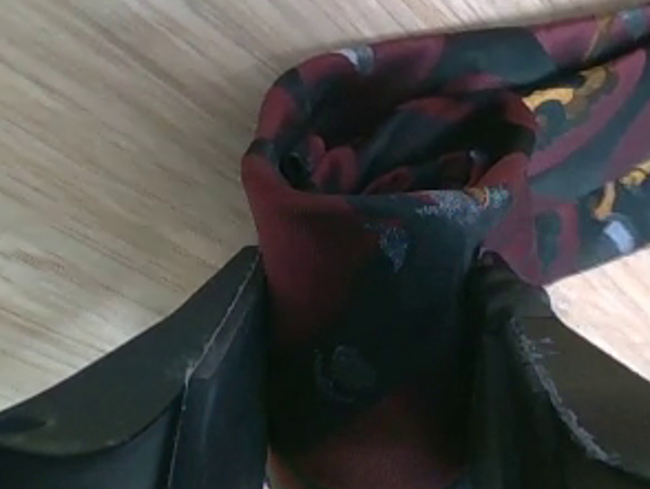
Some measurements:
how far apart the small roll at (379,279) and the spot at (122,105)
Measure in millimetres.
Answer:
approximately 54 mm
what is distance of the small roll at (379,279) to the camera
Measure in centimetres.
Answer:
approximately 11.9 cm
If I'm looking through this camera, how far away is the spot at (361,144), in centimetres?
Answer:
approximately 15.3 cm
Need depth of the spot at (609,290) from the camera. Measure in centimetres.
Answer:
approximately 23.9 cm
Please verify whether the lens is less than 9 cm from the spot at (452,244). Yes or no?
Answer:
no
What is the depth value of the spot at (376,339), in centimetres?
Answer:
approximately 12.3 cm
